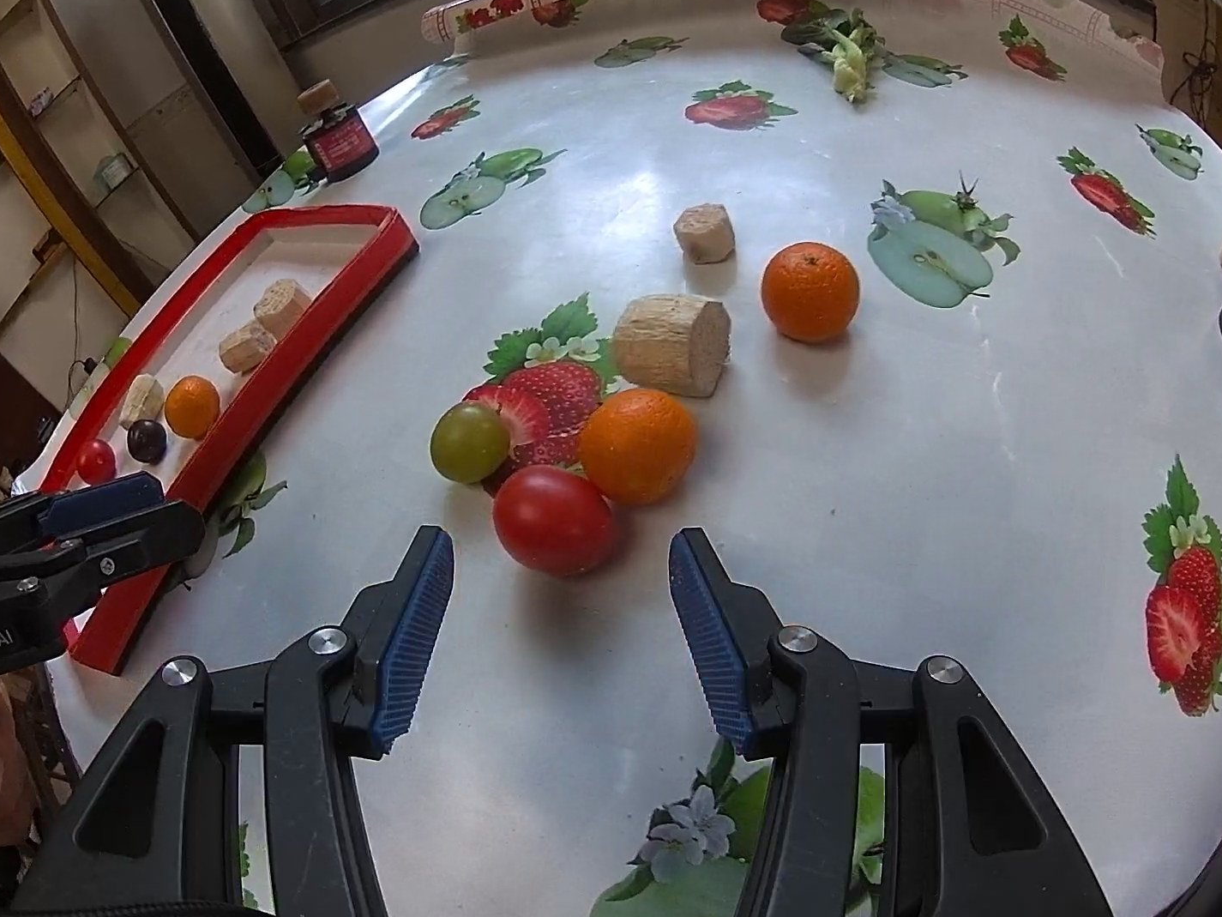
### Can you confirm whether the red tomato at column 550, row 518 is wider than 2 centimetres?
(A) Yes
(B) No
(A) Yes

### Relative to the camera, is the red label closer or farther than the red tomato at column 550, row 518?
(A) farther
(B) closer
(A) farther

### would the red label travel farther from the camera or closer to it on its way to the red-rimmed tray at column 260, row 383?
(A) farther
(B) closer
(B) closer

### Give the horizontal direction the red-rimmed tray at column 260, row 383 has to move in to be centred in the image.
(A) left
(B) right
(B) right

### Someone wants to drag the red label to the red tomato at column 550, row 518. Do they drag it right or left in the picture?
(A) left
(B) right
(B) right

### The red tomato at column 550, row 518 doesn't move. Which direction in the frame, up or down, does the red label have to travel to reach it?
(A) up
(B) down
(B) down

